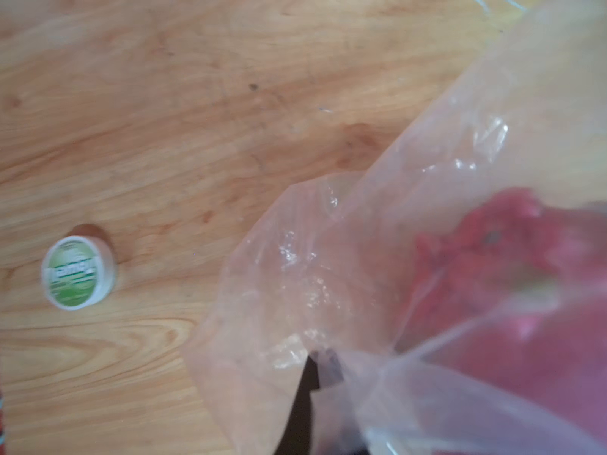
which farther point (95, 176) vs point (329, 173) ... point (95, 176)
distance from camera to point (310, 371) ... 8.3 centimetres
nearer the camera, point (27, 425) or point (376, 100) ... point (376, 100)
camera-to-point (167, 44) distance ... 18.5 centimetres
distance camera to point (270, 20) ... 17.1 centimetres
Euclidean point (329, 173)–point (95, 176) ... 16.8 centimetres
